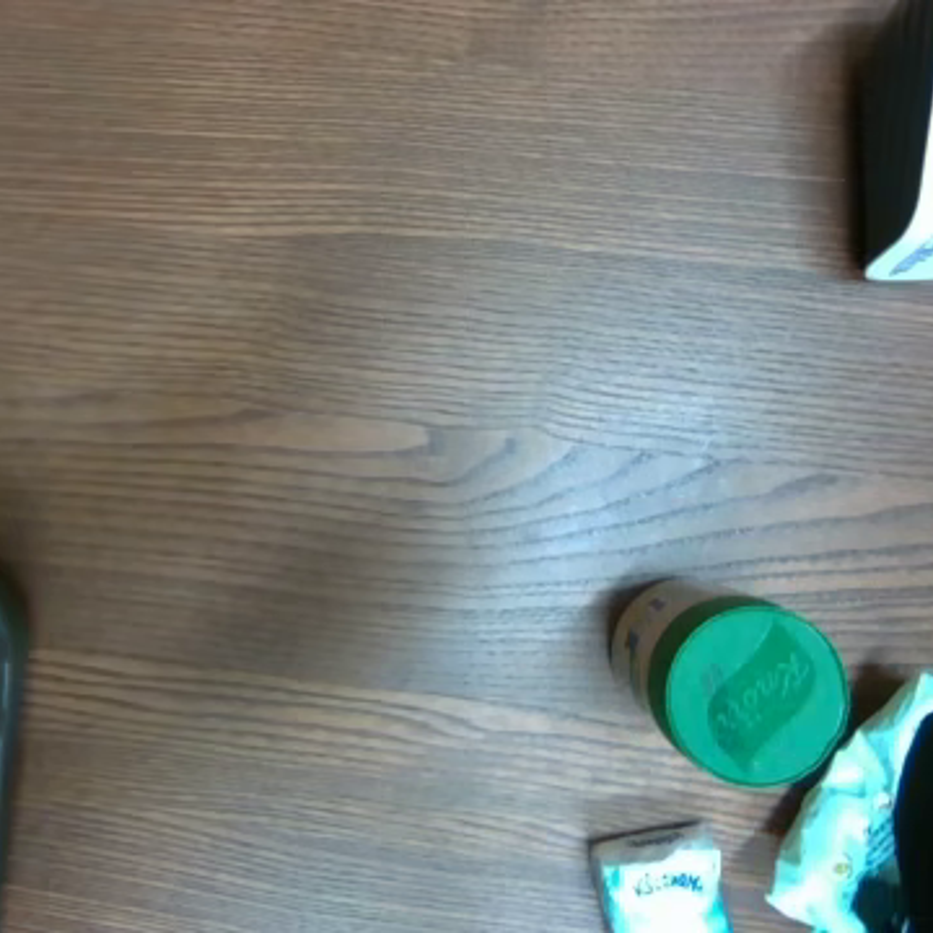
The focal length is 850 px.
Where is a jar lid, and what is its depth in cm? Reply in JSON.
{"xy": [758, 675], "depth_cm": 29.7}
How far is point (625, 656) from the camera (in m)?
0.355
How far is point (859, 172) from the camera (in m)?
0.383
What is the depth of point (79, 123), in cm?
39.7
